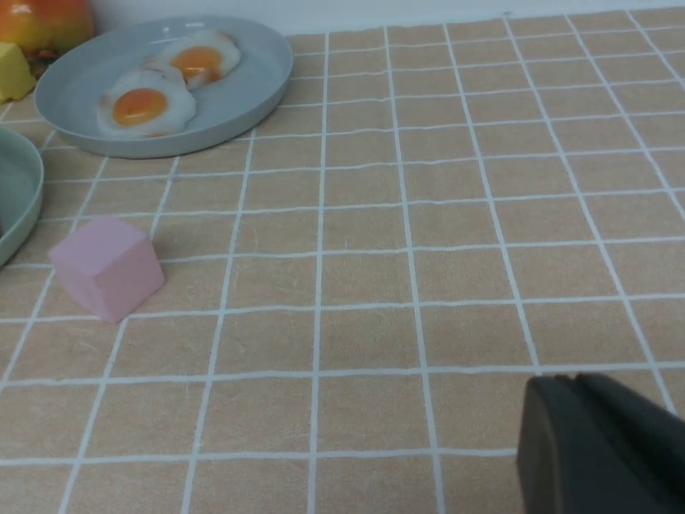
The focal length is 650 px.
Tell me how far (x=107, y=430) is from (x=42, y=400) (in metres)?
0.038

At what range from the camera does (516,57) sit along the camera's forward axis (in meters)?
0.492

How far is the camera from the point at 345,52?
51.9 centimetres

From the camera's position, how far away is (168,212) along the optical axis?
378 mm

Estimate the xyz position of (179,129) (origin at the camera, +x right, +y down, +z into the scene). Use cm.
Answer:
(-11.0, -8.6, 43.6)

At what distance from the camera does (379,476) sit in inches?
9.78

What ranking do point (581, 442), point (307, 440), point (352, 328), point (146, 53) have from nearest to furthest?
1. point (581, 442)
2. point (307, 440)
3. point (352, 328)
4. point (146, 53)

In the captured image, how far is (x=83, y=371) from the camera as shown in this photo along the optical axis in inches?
11.58

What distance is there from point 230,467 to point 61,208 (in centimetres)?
21.7

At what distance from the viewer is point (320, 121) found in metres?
0.444

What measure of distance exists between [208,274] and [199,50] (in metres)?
0.240

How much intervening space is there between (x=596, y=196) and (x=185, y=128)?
26.3 centimetres

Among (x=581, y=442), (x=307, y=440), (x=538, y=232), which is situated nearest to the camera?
(x=581, y=442)

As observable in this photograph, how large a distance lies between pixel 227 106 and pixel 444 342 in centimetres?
25.4

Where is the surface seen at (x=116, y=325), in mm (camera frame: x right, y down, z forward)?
(-111, 34, 314)

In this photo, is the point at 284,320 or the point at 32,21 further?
the point at 32,21

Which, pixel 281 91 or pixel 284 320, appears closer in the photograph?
pixel 284 320

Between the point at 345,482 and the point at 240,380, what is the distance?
6.8 cm

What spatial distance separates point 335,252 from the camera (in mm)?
343

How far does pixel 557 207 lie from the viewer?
36.0 centimetres

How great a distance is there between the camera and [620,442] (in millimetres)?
92

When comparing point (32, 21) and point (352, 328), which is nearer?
point (352, 328)

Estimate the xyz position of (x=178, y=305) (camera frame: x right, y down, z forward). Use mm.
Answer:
(-83, 25, 321)
